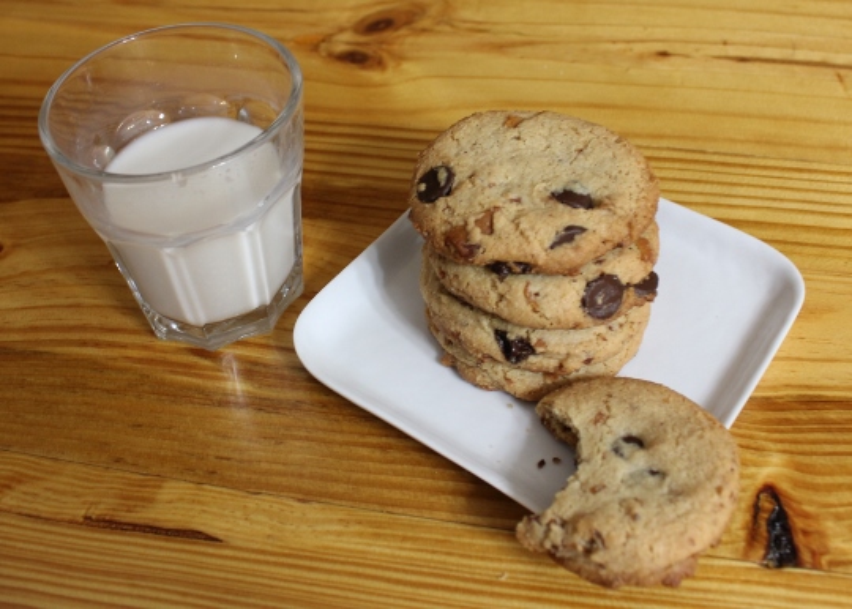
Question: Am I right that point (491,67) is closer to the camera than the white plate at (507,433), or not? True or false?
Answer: False.

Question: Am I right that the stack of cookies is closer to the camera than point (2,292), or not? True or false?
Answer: True.

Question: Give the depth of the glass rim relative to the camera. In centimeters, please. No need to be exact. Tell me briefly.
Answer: 41 centimeters, roughly.

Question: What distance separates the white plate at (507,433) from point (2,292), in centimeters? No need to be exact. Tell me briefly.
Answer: It's about 19 centimeters.

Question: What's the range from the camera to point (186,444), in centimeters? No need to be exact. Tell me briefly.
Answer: Estimated at 44 centimeters.

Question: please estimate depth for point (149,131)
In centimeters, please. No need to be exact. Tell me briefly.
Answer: 47 centimeters, roughly.

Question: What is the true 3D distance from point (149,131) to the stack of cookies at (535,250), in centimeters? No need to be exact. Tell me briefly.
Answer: approx 15 centimeters

